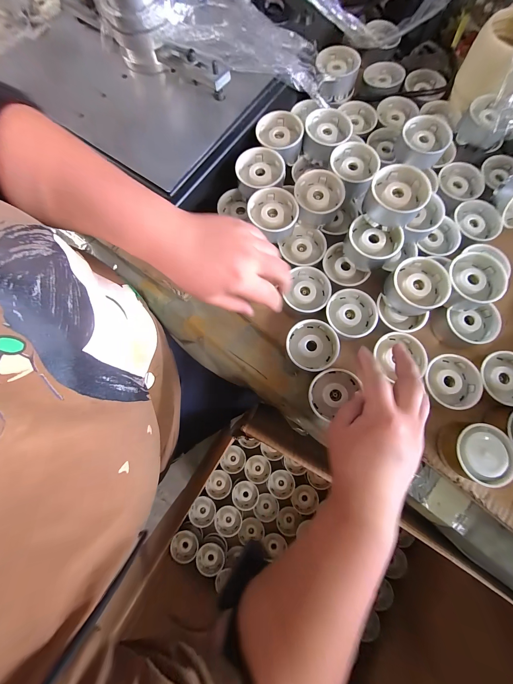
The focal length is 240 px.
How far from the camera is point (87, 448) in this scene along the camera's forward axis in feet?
0.570

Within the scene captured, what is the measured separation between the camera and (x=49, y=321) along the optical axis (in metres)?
0.174

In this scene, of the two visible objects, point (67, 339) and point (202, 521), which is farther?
point (202, 521)

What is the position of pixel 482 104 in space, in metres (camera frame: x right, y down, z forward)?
(0.334, -0.350, 0.358)

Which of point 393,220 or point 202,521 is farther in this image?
point 202,521

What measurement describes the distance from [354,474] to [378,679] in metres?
0.667

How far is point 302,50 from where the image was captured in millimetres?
322

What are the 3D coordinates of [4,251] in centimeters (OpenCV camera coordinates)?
(-16.6, -6.0, 16.0)

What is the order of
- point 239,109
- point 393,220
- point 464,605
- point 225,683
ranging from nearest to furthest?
point 225,683
point 393,220
point 239,109
point 464,605

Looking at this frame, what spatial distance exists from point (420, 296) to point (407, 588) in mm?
735

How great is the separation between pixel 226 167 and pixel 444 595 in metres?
0.965

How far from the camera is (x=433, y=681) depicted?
46.6 cm

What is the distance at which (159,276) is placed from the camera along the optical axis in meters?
0.364

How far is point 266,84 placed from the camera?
1.132ft

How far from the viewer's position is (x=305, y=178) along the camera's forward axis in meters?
0.331

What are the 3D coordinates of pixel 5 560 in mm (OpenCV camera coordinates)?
(-133, 116, 129)

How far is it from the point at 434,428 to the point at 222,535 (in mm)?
558

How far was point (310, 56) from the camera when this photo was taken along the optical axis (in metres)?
0.336

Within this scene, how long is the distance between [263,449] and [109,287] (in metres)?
0.539

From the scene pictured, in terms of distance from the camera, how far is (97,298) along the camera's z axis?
0.820ft

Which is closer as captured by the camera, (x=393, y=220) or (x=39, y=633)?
(x=39, y=633)

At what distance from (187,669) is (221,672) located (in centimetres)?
2.7

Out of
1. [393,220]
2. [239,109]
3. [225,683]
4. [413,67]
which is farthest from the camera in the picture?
[413,67]
